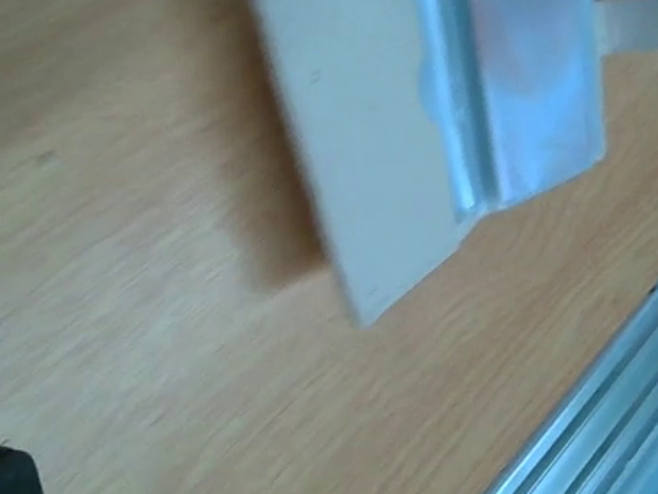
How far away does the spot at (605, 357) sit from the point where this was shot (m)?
0.312 metres
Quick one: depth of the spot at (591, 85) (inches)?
10.2 inches
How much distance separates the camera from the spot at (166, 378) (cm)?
18.9 centimetres
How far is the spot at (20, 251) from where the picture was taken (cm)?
16.2 centimetres
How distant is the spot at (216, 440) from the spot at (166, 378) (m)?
0.026 metres
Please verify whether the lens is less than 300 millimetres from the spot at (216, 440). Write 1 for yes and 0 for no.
1
